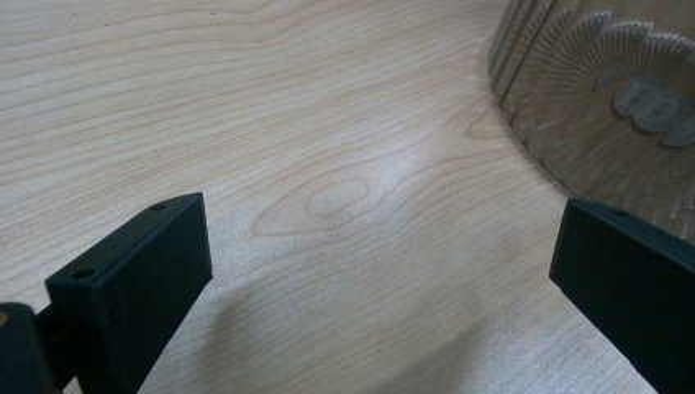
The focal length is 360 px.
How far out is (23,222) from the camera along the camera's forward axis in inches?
4.35

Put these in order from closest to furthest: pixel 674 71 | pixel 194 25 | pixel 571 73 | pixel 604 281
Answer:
pixel 604 281
pixel 674 71
pixel 571 73
pixel 194 25

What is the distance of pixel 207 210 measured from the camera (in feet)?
0.393

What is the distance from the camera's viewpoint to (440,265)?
118mm

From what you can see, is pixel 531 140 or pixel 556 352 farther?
pixel 531 140

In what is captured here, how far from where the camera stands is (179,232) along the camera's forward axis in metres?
0.074

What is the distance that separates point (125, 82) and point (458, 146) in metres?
0.141

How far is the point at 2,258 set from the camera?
104 mm

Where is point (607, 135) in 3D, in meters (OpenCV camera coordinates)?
(0.090, -0.021, 0.122)

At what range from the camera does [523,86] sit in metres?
0.149

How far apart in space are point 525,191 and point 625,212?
0.201 feet

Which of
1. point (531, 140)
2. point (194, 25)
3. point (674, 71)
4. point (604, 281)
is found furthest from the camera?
point (194, 25)

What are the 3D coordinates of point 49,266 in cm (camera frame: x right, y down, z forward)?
(-8.8, 2.0, 10.4)

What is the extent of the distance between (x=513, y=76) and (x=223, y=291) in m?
0.144

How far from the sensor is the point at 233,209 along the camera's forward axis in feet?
0.397

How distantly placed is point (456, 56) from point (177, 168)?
0.142 metres

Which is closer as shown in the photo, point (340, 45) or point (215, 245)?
point (215, 245)

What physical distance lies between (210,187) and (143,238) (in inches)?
2.42

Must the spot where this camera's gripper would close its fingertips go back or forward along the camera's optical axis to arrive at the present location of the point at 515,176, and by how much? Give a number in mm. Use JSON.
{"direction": "forward", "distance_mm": 29}

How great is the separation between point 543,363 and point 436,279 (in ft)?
0.125

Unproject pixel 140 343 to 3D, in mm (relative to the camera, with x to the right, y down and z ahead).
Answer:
(-37, 26, 63)

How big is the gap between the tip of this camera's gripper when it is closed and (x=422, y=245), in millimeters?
20

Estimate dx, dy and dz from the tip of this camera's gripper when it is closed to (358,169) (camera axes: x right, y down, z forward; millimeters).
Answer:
(-6, -18, 22)

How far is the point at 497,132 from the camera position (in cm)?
15.5

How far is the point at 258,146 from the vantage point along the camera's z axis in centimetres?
13.6

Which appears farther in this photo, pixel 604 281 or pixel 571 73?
pixel 571 73

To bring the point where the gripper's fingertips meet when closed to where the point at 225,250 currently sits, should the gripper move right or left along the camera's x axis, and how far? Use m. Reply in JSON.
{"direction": "left", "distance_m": 0.048}
